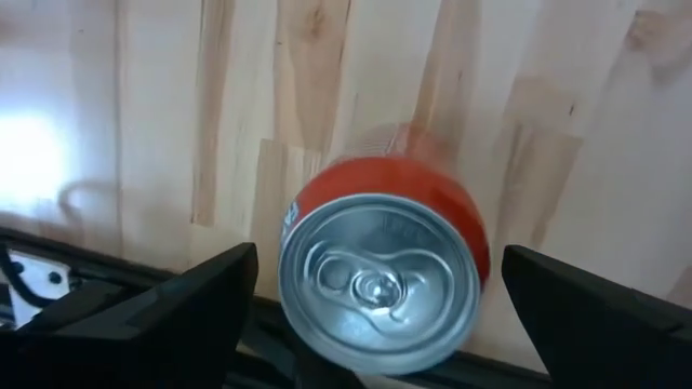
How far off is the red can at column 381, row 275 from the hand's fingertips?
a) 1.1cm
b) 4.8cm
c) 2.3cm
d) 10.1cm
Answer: c
